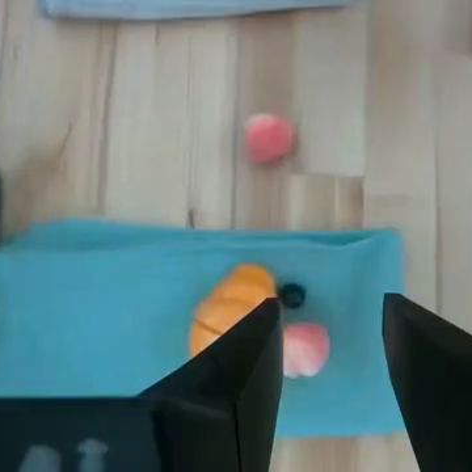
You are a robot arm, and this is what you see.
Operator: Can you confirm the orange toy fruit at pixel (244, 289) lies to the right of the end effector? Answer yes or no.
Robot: no
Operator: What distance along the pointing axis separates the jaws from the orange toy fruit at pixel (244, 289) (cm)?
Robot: 9.9 cm from the fingertips.
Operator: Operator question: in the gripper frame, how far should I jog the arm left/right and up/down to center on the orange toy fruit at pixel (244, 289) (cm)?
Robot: You'd move 3.4 cm left and 4.2 cm down.
